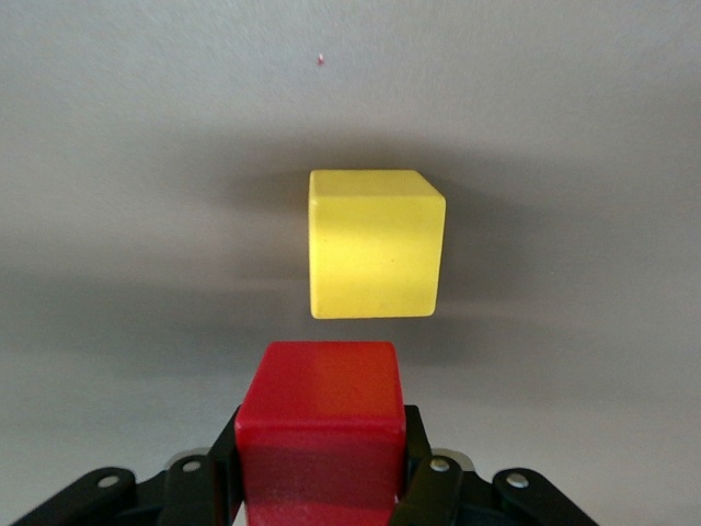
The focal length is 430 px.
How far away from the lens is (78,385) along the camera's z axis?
0.743ft

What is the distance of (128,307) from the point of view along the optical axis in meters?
0.209

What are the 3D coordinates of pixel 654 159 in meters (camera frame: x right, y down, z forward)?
(0.144, -0.052, 0.201)

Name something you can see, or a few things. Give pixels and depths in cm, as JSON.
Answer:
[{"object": "deep red cube", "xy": [318, 422], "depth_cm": 12.3}, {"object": "yellow cube", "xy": [376, 242], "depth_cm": 15.0}]

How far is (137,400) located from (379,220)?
0.180 metres

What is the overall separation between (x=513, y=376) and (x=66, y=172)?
0.250 metres

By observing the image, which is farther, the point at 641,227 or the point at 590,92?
the point at 641,227

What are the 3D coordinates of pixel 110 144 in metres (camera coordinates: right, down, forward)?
(-0.102, -0.052, 0.177)

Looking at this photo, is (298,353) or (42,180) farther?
(42,180)

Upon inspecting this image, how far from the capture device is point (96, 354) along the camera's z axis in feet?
0.719

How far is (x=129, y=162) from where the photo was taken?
0.180 meters

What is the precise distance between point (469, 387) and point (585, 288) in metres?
0.085

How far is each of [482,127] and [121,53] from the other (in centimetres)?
15.1

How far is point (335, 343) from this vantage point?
0.165 meters

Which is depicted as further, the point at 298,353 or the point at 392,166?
the point at 392,166

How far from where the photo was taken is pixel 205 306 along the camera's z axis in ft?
0.699

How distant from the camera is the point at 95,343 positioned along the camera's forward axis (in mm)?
216

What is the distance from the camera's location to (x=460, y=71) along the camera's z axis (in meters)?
0.177
